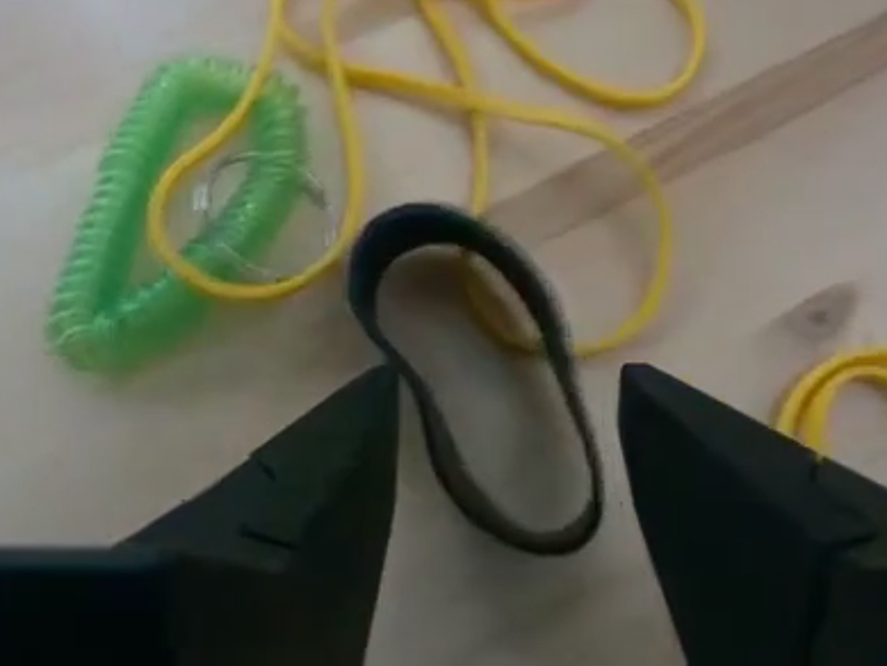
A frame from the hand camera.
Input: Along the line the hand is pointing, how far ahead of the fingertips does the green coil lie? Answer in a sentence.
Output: The axial distance from the jaws to the green coil is 1.0 cm.
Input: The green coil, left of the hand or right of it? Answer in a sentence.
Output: The green coil lies to the gripper's left.
